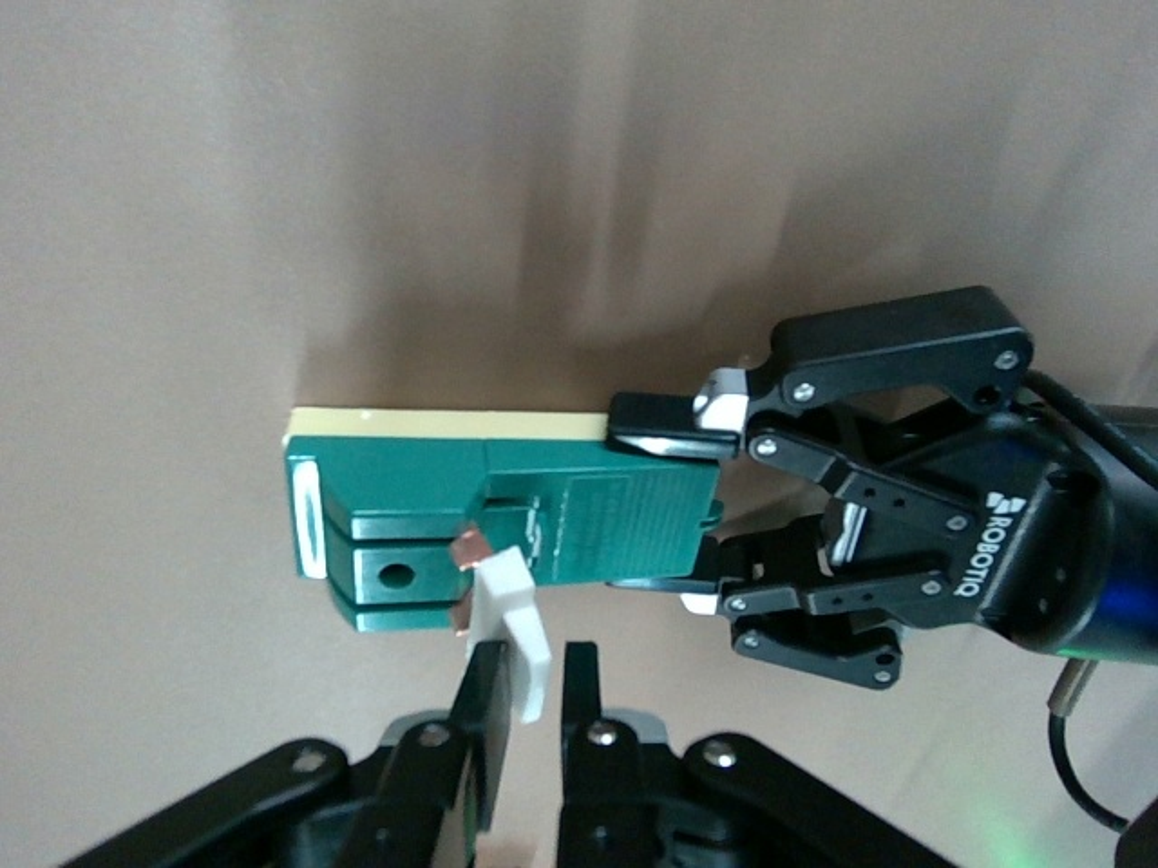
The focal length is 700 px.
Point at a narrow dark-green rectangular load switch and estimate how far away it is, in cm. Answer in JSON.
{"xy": [388, 483], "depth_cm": 17.4}
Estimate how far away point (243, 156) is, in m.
0.160
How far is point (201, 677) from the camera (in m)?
0.243
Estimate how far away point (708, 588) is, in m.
0.222
